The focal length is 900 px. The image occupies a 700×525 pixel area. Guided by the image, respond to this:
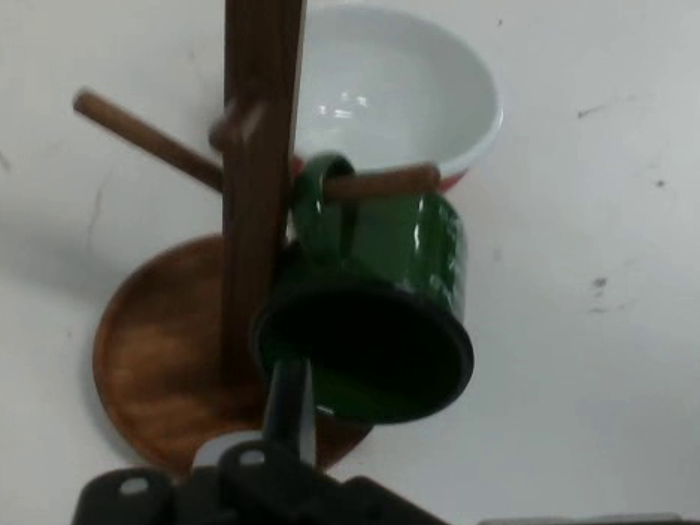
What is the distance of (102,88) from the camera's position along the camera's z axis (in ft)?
1.850

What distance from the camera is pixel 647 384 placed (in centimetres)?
49.2

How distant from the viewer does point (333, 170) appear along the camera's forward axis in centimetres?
34.9

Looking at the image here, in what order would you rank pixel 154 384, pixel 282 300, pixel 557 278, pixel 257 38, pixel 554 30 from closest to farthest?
pixel 257 38
pixel 282 300
pixel 154 384
pixel 557 278
pixel 554 30

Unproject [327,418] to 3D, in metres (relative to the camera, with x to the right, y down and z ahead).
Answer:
(-0.011, 0.075, 0.430)

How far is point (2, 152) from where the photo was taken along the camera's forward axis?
0.520 m

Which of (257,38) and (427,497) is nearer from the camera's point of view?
(257,38)

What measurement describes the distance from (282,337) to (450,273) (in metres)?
0.084

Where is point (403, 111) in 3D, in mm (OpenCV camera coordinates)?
(33, -93, 554)

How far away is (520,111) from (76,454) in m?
0.365

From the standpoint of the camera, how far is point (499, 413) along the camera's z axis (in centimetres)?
46.6

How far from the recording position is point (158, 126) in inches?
21.74

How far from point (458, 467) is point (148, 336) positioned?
16.5cm

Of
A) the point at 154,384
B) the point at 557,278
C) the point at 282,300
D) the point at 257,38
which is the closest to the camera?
the point at 257,38

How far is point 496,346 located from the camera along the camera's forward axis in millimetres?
492

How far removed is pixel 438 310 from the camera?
0.339 metres

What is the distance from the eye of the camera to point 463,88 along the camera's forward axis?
1.747ft

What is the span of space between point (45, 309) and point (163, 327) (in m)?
0.064

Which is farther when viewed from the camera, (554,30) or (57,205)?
(554,30)

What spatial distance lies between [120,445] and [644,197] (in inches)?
14.13

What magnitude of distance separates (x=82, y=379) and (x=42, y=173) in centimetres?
13.7

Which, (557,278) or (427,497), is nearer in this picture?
(427,497)

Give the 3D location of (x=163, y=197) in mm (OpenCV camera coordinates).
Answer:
(-106, -37, 517)
